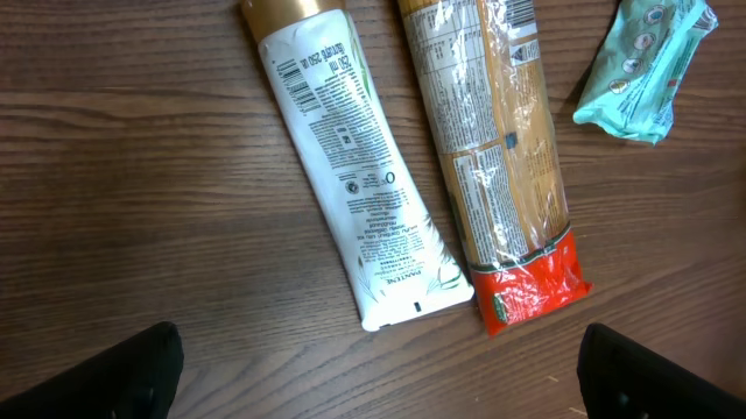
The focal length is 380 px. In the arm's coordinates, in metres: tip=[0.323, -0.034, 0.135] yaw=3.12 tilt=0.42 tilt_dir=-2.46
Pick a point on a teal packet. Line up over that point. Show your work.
Teal packet: at (661, 27)
Where the gripper would land: (295, 222)
Error right in the image ≈ 0.247 m
Error up in the image ≈ 0.129 m
Image right, in the arm's axes = (cos(yaw), sin(yaw)) = (cos(3.12), sin(3.12)) = (-1.000, 0.022)
Image up, in the arm's axes = (-sin(yaw), cos(yaw)) = (-0.022, -1.000)
Move = error right × image right + error up × image up = 0.247 × (-1.000, 0.022) + 0.129 × (-0.022, -1.000) = (-0.250, -0.124) m
New position = tip + move = (0.323, -0.034) + (-0.250, -0.124) = (0.073, -0.158) m
Distance to move = √((-0.250)² + (-0.124)²) = 0.279 m
Already lined up (within 0.02 m)? 0.279 ≥ 0.02, so no
